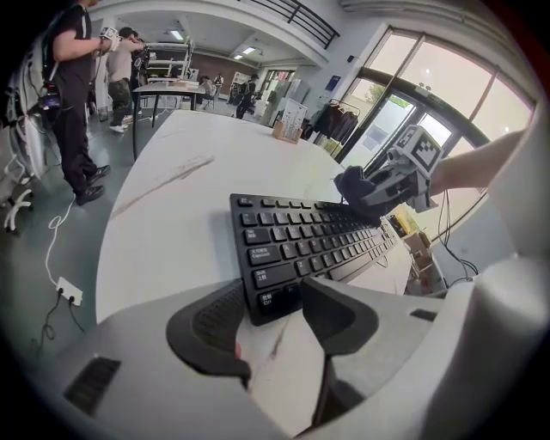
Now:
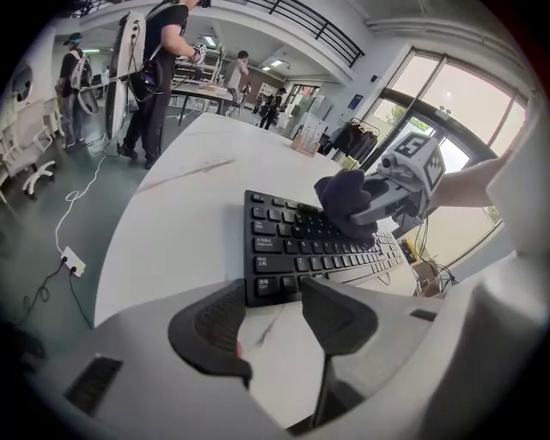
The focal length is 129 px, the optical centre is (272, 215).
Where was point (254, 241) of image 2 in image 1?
[249, 253]
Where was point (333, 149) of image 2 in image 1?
[314, 133]
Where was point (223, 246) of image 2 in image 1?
[215, 261]
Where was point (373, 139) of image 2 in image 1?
[353, 119]
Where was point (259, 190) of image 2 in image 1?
[246, 192]
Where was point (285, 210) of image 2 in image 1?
[277, 210]
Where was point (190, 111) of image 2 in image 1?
[162, 110]
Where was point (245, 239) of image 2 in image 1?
[238, 251]
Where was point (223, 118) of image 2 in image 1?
[198, 113]
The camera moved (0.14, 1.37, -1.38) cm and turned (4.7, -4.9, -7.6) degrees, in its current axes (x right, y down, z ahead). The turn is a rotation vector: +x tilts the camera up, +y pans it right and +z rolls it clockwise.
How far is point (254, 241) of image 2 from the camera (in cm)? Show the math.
In image 1: (249, 253)
Lens distortion: small
Without the rotation = (249, 253) rotated by (-4.7, 4.9, 7.6) degrees = (254, 261)
Shift in y = 261 - 241 = 20 px
Pixels from centre = 261 - 215 = 46 px
Depth = (focal length * move down - pixels from centre * move ahead) / shift = (129 * 1.37 - 46 * (-1.38)) / 20 = (176.73 - (-63.48)) / 20 = 240.21 / 20 = 12.0 cm
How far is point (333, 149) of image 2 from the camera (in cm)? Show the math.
In image 1: (314, 133)
Lens distortion: too large to triangulate
Depth by eye: about 300.5 cm
